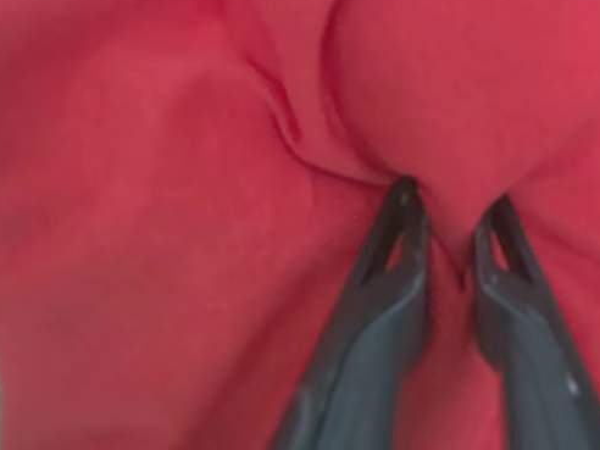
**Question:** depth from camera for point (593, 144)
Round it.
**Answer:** It's 10 centimetres away.

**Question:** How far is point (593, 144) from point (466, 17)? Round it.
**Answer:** 4 centimetres or so.

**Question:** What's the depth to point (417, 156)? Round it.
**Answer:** Maybe 9 centimetres.

